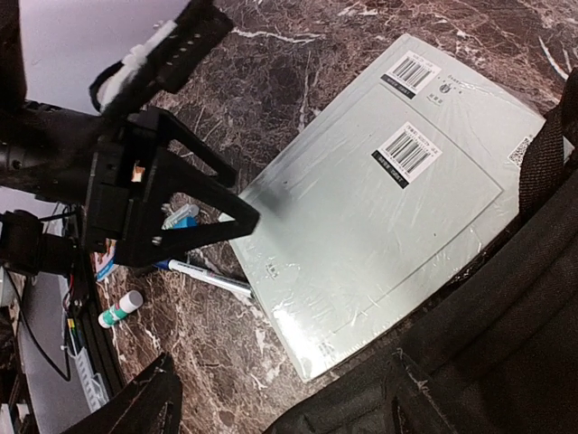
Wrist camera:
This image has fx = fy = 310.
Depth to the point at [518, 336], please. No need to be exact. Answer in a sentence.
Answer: The distance from the camera to the point at [518, 336] comes out to 10 cm.
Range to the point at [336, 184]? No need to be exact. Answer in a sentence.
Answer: The z-distance from the camera to the point at [336, 184] is 20 cm.
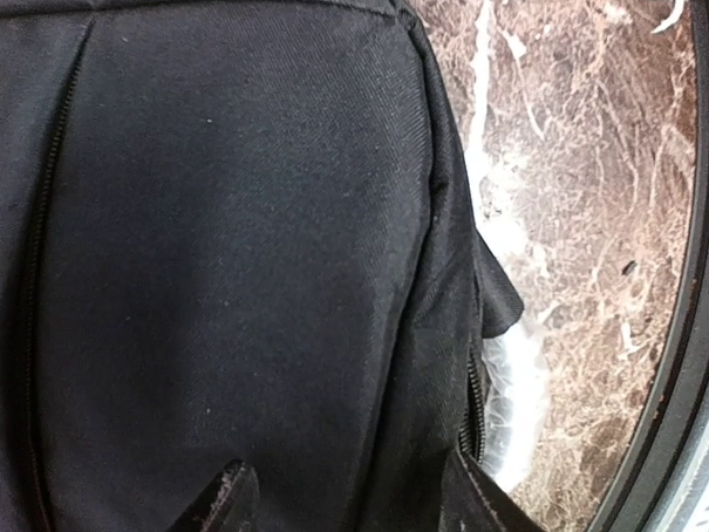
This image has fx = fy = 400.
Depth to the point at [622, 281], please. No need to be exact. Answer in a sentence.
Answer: The distance from the camera to the point at [622, 281] comes out to 14 cm.
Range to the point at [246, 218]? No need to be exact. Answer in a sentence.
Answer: The z-distance from the camera to the point at [246, 218] is 11 cm.
